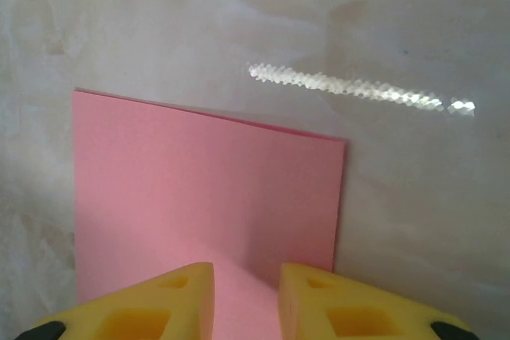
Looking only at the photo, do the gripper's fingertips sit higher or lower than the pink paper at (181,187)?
Lower
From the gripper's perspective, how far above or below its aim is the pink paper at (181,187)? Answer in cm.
Up 1.1 centimetres
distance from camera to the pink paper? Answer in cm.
10.9 centimetres
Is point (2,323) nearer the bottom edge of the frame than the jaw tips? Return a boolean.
True
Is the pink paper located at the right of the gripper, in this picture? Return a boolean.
False
